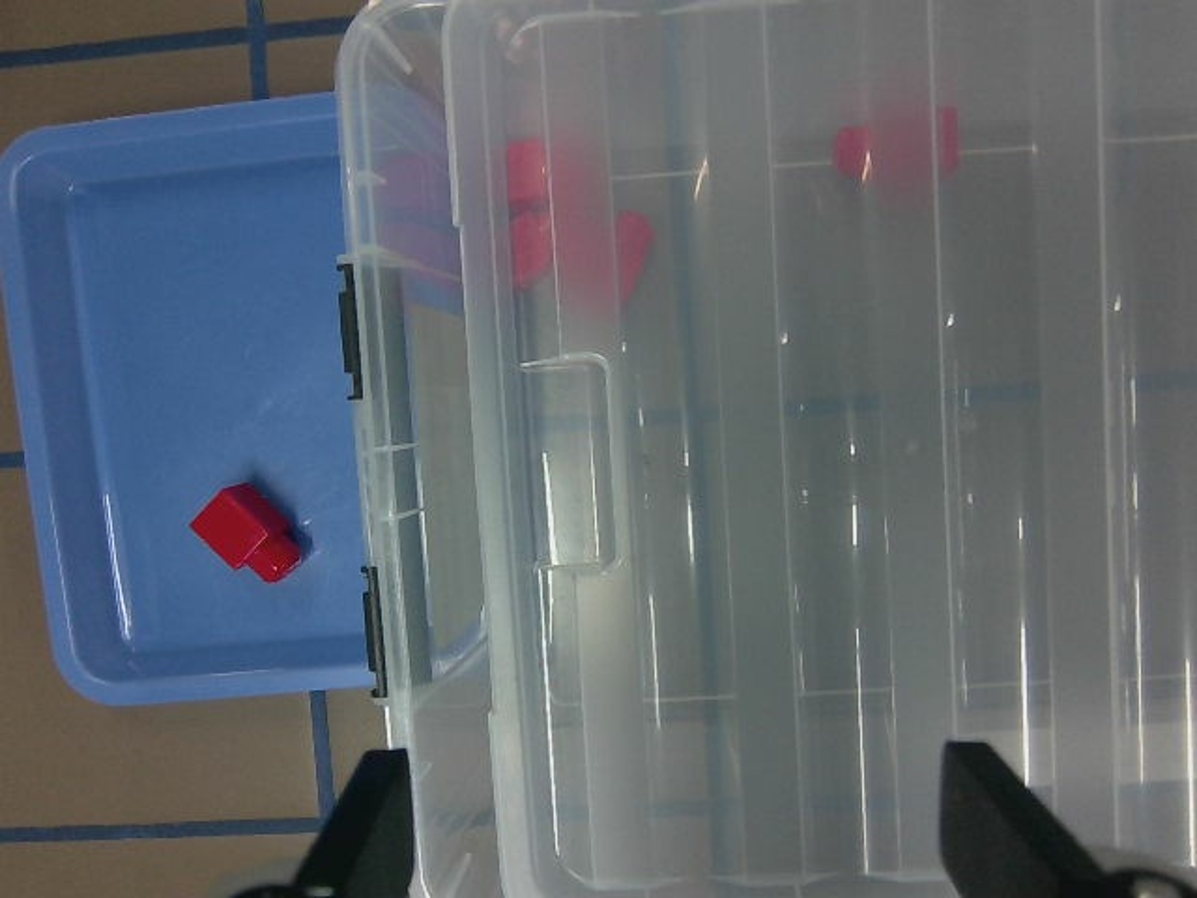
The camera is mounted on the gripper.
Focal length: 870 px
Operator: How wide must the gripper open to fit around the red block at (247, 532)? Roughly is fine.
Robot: 6cm
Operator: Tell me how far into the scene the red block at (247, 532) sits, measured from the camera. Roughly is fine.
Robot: 49cm
